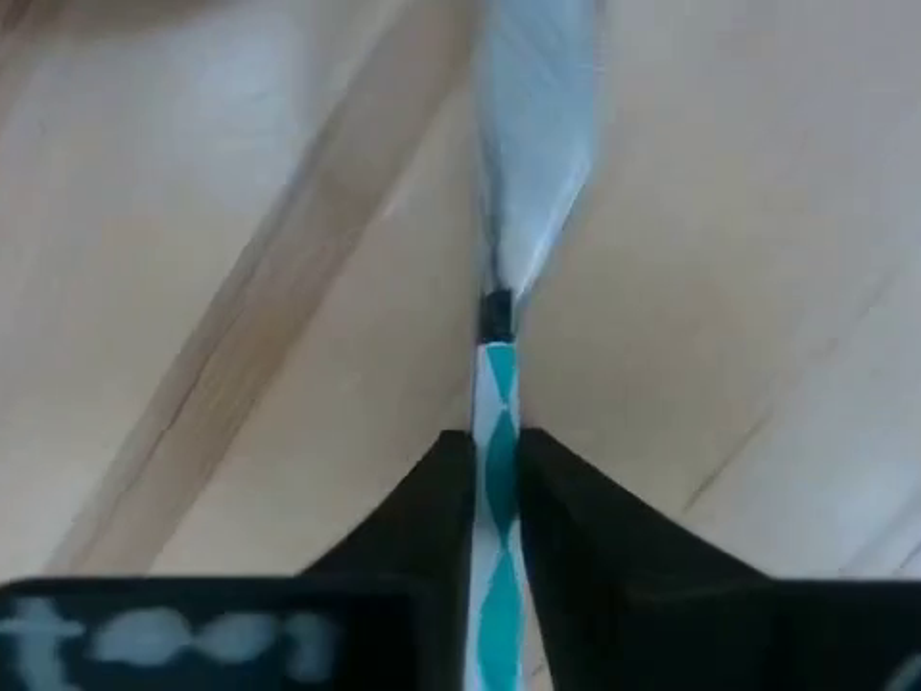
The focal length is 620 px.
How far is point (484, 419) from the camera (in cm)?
9.7
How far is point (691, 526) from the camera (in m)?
0.103
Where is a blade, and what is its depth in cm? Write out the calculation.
Location: (540, 75)
Endpoints: (482, 150), (595, 150)
Size in pixels = 595 - 482 = 113 px
True size ≈ 1.7 cm
Distance = focal length * true size / size in pixels = 620 * 1.7 / 113 = 9.3 cm
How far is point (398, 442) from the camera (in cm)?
10.5
